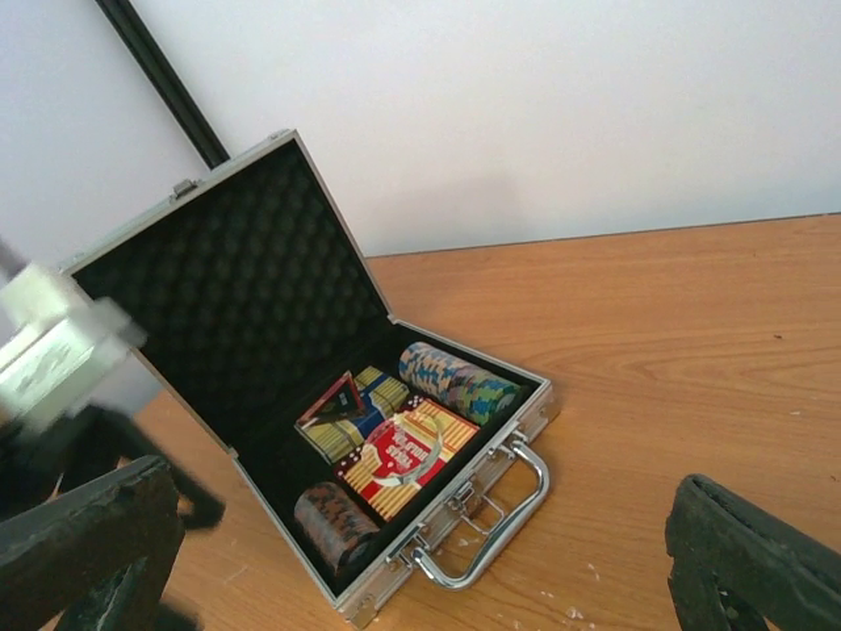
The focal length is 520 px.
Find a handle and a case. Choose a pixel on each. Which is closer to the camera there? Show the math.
Handle: at (513, 522), depth ~ 32.3 cm
Case: at (243, 276), depth ~ 43.9 cm
Comparison: 32.3 < 43.9
Closer to the camera: handle
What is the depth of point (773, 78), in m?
0.412
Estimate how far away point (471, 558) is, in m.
0.324
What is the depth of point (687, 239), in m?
0.487
